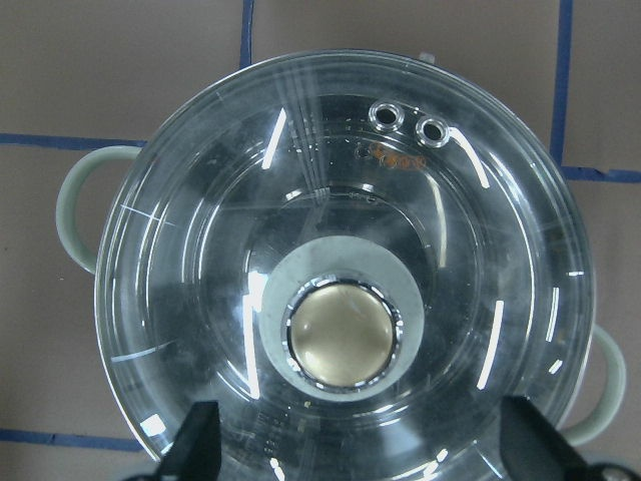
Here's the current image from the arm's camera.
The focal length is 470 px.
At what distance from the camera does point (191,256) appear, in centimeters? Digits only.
27.4
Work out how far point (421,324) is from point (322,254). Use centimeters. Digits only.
5.0
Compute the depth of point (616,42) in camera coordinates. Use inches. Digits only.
13.8
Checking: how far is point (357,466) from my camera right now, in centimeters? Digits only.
26.0
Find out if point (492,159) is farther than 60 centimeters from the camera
no
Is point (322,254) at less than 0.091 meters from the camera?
no
